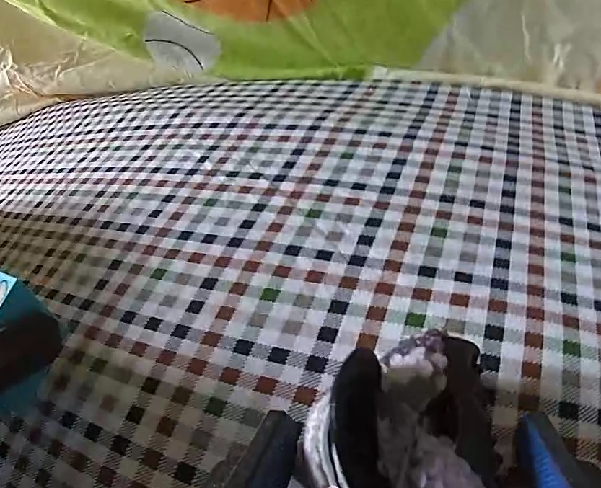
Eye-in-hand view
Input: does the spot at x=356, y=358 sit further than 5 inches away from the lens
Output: No.
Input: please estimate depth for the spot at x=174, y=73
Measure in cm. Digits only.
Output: 34.8
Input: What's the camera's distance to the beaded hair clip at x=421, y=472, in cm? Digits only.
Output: 8.1
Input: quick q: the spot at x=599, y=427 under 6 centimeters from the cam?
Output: No.
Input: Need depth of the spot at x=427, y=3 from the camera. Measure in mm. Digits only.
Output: 245
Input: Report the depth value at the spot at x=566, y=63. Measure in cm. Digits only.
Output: 24.1
